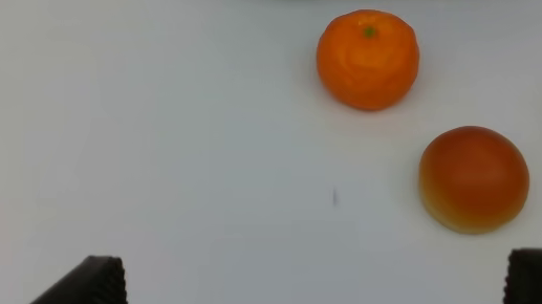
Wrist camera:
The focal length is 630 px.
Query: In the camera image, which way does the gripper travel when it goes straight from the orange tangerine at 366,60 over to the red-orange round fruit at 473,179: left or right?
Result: right
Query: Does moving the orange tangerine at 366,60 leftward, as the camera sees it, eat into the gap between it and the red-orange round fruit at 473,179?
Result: no
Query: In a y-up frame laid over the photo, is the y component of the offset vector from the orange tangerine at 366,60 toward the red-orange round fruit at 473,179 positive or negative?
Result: negative
